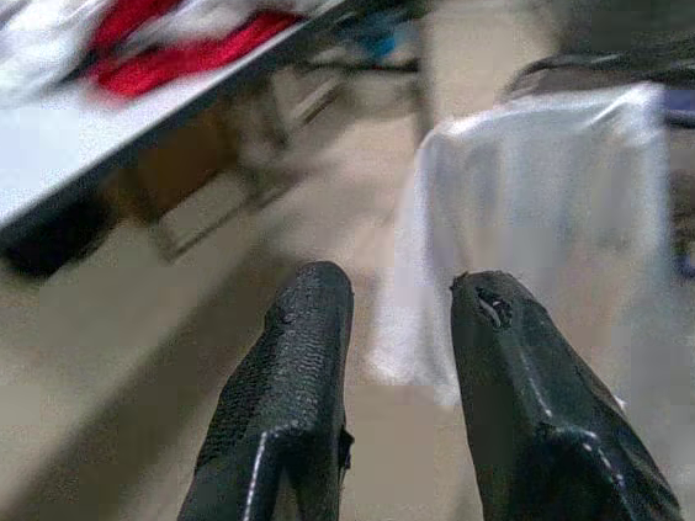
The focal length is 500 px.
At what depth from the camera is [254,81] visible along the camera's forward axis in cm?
53.3

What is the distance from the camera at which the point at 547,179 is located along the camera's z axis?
0.312 metres

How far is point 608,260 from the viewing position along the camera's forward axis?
1.016 feet

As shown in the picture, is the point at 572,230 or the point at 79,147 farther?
the point at 79,147

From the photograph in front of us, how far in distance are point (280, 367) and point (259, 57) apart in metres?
0.503

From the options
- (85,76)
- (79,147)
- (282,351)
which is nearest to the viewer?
(282,351)

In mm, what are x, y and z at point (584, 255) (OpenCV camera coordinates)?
(156, -3, 321)

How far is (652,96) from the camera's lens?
25.5 centimetres

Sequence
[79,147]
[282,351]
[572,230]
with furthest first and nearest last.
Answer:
[79,147] > [572,230] > [282,351]

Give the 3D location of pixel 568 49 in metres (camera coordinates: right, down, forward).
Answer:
(0.442, -0.421, 0.964)

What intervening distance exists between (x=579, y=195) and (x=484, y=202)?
0.064 m

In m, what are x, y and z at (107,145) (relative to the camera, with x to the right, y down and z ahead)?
(-0.196, -0.094, 0.410)

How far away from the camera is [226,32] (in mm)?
530

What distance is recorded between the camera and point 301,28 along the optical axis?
550 millimetres

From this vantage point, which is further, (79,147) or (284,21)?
(284,21)

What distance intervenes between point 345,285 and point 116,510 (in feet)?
3.297

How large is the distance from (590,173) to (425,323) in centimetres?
16.9

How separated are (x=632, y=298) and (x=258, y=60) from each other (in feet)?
1.336

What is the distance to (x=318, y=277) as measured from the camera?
84mm

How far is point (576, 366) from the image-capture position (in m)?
0.064

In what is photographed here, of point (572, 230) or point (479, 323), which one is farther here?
point (572, 230)

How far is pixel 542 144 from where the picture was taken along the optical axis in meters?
0.302

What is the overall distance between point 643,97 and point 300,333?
267 mm
